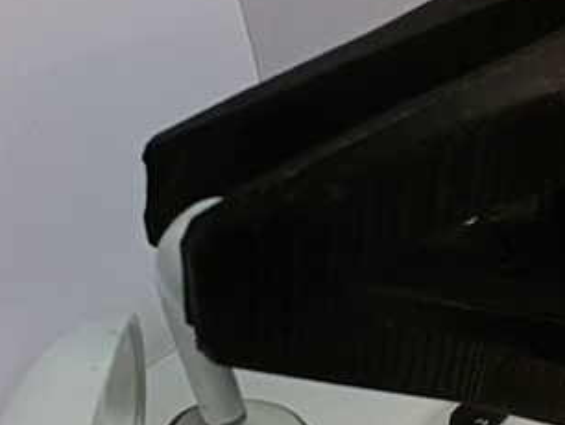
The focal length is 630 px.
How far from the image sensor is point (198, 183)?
0.08 m

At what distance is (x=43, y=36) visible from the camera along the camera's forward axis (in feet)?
2.20

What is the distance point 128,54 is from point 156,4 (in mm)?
90

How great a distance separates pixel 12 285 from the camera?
0.64 m

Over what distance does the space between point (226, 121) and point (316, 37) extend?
84.3 cm

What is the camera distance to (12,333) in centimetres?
63.8

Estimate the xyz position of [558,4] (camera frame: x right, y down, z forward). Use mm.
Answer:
(37, -28, 76)

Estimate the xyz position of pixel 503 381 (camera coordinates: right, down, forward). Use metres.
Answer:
(0.025, 0.019, 0.067)

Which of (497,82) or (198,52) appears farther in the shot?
(198,52)

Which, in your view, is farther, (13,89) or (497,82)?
(13,89)

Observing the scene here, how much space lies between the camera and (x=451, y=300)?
0.06 metres

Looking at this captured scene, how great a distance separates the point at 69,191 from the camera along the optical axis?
2.302ft

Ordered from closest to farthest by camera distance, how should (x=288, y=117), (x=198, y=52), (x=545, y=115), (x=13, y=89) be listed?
(x=545, y=115)
(x=288, y=117)
(x=13, y=89)
(x=198, y=52)

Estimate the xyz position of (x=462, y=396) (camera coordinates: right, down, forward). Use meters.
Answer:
(0.021, 0.020, 0.067)

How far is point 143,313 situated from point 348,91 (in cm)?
74.3

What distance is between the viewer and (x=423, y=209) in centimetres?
5.6

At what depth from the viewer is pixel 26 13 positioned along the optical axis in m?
0.66

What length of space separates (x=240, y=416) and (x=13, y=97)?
65.3 cm

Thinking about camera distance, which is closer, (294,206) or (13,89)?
(294,206)

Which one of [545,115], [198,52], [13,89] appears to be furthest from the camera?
[198,52]

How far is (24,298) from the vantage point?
2.134 feet

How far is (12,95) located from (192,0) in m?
0.32
